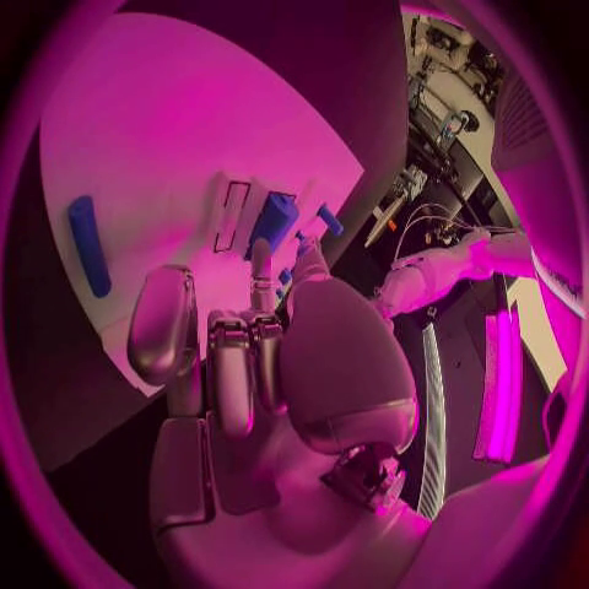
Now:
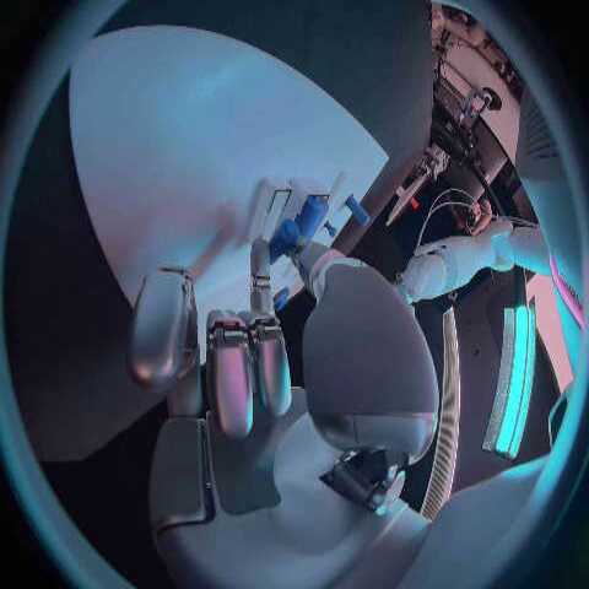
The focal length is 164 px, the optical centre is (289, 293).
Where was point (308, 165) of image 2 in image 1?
[272, 162]
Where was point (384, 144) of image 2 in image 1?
[359, 155]
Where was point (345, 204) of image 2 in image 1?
[318, 214]
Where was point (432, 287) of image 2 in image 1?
[410, 300]
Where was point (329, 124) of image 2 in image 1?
[295, 119]
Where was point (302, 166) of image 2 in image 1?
[265, 162]
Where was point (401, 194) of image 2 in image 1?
[379, 216]
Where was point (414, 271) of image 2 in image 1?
[391, 285]
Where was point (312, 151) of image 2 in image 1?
[276, 147]
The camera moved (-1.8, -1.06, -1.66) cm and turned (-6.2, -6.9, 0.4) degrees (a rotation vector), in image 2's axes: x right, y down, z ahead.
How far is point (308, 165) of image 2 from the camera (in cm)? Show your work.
In image 1: (272, 162)
Lens distortion: too large to triangulate
Depth by eye ≈ 13.1 cm
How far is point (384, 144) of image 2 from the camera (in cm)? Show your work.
In image 1: (359, 155)
Lens distortion: too large to triangulate
Depth by eye ≈ 19.2 cm
